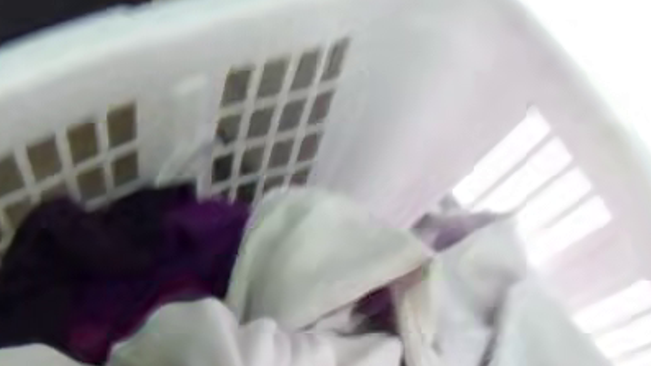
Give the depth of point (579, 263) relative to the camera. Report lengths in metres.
Roughly 0.331 m from the viewpoint.

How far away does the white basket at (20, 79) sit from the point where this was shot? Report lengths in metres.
Close to 0.198 m.

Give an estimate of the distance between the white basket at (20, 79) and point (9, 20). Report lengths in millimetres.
About 790 mm.

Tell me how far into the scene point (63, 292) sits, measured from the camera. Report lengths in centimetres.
Depth: 26.4 cm.

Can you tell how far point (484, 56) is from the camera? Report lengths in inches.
Depth: 13.3 in.

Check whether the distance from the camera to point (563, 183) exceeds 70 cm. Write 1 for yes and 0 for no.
0

